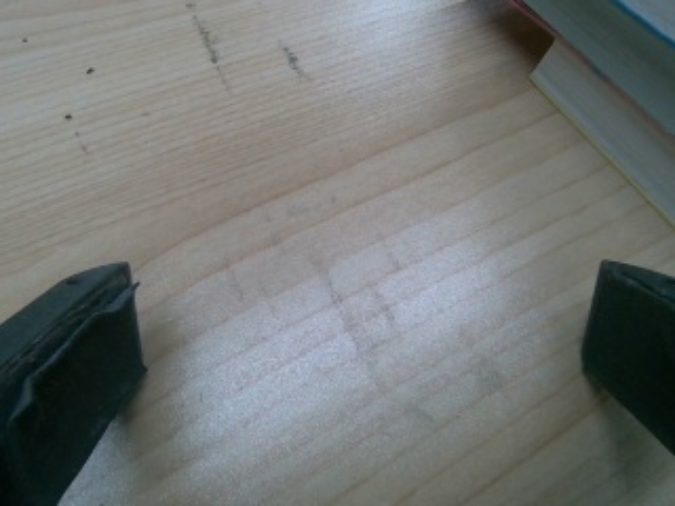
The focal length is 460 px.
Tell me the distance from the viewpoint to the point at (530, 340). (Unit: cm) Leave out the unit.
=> 10.2
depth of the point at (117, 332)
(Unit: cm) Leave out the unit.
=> 7.4
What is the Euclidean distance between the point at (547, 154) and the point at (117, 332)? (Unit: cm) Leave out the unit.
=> 11.2
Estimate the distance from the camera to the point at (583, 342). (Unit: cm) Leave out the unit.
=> 10.0
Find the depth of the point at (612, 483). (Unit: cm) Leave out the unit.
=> 9.0
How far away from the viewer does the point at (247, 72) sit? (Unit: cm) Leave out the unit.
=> 13.3
